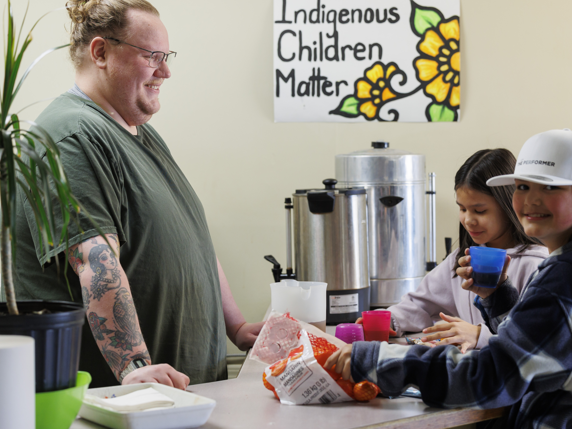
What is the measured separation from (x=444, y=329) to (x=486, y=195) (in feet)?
1.39

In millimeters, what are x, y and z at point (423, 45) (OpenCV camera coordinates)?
(564, -696, 2364)

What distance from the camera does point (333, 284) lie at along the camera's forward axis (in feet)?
5.78

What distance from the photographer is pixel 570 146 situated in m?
1.00

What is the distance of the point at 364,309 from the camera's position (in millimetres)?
1812

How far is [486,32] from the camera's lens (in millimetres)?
2374

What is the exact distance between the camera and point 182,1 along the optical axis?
2.38m

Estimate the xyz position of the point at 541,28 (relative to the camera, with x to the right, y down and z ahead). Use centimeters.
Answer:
(106, -77, 236)

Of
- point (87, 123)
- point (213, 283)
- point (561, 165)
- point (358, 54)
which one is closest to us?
point (561, 165)

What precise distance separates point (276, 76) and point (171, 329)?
4.46 ft

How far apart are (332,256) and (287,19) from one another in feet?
3.65

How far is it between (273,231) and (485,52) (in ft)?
3.80

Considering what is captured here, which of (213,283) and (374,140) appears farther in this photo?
(374,140)

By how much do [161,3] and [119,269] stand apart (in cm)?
159

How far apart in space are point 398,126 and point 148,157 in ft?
4.23

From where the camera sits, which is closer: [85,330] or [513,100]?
[85,330]

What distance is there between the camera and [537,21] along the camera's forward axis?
2.36 meters

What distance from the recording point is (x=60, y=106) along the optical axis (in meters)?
1.31

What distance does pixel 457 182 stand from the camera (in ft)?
5.41

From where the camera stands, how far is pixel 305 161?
2.43 meters

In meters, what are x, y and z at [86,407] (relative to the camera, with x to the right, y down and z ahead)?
(-0.30, 0.30, 0.92)

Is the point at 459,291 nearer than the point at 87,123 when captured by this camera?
No

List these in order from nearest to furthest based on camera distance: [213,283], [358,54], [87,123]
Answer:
[87,123], [213,283], [358,54]
